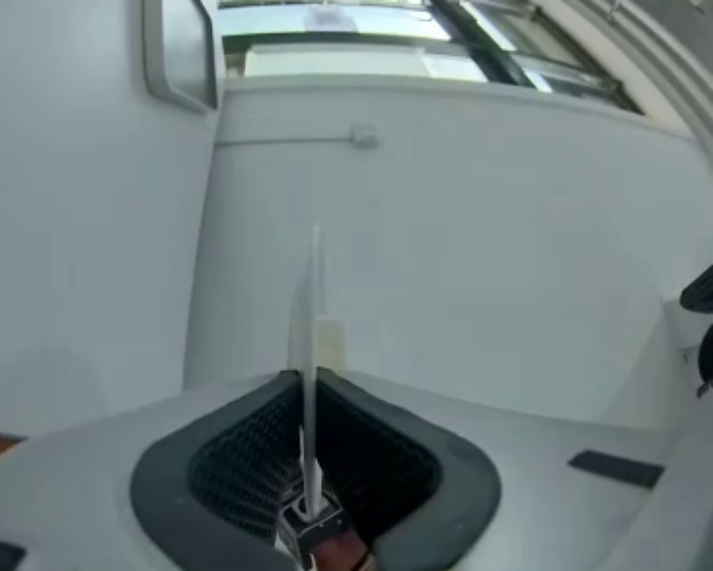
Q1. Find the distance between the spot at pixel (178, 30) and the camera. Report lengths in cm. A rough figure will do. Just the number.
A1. 37

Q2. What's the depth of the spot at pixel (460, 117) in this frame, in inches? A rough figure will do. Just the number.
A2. 44

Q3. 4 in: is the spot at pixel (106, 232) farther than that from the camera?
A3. Yep.

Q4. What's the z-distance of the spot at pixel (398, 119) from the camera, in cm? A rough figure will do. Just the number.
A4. 104

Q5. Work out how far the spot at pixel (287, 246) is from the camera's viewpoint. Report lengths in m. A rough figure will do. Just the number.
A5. 0.84

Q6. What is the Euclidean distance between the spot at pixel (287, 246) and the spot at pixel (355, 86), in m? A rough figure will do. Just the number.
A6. 0.75

